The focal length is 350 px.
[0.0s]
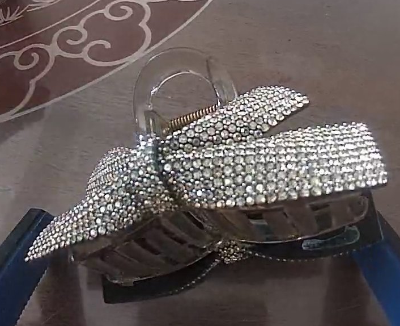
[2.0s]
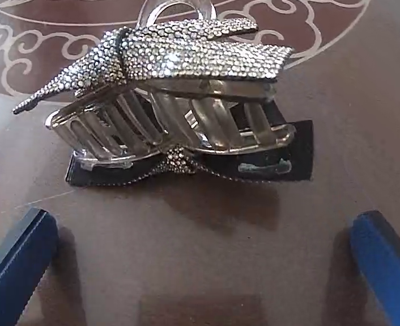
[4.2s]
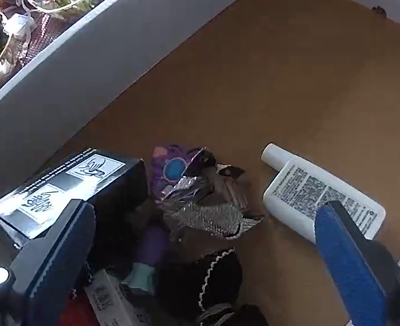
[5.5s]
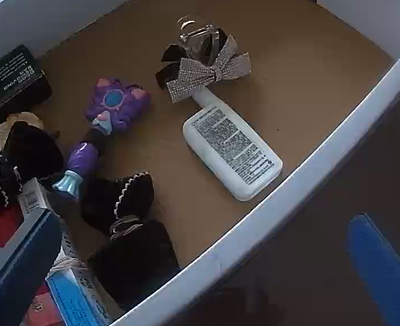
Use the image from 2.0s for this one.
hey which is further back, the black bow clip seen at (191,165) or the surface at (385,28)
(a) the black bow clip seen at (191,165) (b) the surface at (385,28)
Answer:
b
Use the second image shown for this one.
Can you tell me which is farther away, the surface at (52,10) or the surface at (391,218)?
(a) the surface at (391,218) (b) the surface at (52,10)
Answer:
b
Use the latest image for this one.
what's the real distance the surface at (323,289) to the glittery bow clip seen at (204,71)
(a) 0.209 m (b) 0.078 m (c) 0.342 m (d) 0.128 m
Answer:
a
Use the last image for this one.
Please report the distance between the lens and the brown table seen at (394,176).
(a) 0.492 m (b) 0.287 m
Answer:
b
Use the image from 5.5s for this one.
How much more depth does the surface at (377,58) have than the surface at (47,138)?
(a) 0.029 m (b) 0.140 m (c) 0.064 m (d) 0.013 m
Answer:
c
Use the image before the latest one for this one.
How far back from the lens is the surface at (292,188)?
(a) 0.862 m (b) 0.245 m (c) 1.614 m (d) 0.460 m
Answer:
b
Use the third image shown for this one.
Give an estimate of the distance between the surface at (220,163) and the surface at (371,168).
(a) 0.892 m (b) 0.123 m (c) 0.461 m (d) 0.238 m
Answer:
b
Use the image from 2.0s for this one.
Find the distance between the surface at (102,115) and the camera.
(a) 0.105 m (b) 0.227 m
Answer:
a
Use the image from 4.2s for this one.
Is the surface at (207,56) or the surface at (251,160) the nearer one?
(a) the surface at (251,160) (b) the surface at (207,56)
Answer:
a
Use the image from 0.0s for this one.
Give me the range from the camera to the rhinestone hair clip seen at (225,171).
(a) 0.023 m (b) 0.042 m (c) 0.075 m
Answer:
c
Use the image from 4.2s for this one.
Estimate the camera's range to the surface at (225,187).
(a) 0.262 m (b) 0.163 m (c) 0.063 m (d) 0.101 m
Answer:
a
